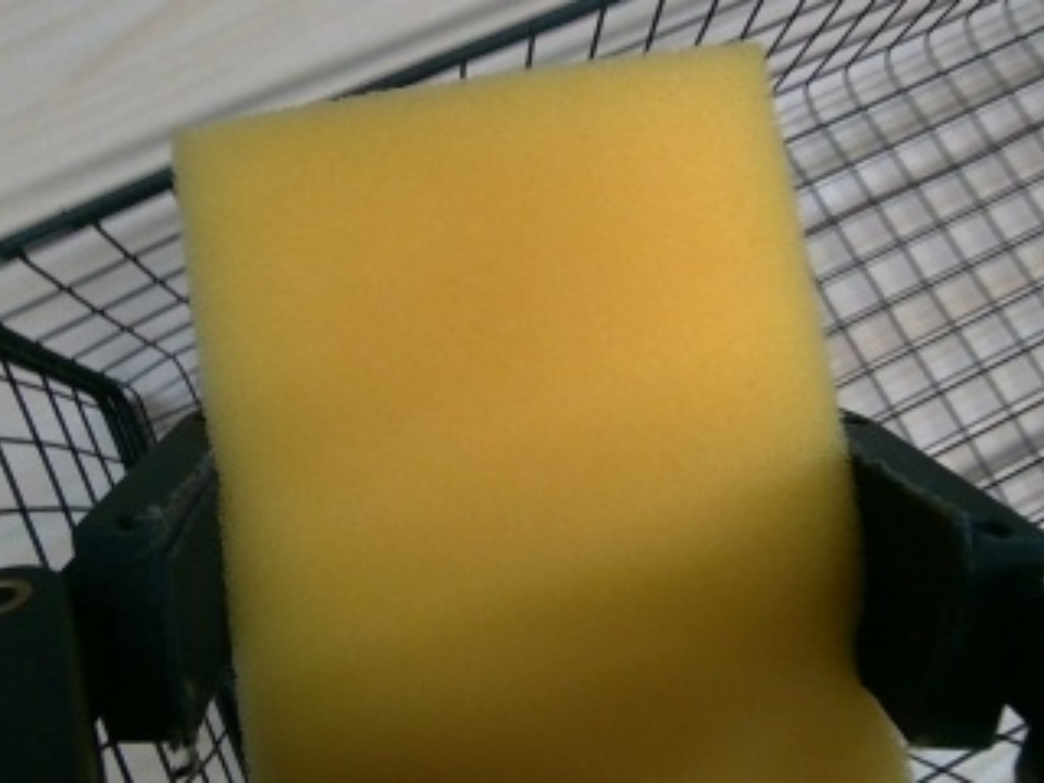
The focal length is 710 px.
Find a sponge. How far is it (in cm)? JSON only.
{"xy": [517, 425], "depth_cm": 7.7}
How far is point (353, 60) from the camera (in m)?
0.195
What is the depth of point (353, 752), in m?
0.075
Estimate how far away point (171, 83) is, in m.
0.193
